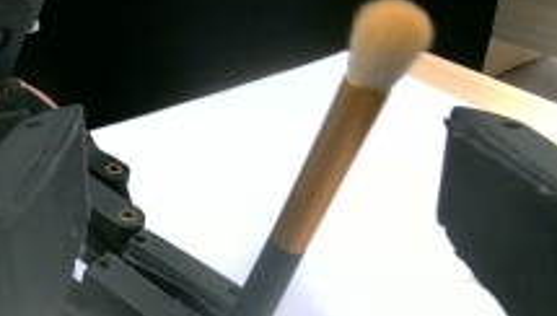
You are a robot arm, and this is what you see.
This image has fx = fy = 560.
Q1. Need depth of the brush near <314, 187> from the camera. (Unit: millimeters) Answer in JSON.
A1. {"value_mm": 101}

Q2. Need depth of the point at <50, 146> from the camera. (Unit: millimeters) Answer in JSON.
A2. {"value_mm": 82}

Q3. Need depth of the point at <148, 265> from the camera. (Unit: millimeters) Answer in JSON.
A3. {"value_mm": 149}

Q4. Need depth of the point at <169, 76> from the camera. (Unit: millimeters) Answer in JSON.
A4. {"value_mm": 1367}

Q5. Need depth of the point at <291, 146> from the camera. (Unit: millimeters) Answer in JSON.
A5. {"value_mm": 479}

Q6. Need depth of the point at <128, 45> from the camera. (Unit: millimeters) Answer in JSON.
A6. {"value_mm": 1270}

